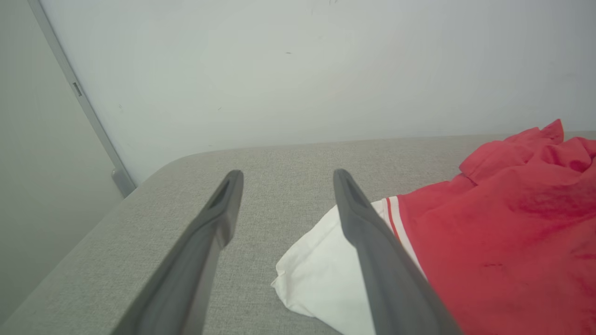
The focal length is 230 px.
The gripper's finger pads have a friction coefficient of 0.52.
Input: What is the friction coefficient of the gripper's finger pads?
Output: The finger pads have a friction coefficient of 0.52.
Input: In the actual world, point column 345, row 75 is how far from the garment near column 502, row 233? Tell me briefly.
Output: 45.5 cm
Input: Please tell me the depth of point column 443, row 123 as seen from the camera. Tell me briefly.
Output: Looks like 59.2 cm.
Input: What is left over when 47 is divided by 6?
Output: The remainder is 5.
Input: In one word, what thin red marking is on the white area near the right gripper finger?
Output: Stripe
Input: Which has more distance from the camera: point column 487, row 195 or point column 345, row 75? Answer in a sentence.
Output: Point column 345, row 75, it's more distant.
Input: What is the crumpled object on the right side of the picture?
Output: Red and white cloth
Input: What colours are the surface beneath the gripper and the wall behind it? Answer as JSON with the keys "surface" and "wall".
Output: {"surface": "grey", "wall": "white"}
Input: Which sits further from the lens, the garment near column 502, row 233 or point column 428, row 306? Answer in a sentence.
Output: The garment near column 502, row 233 is deeper.
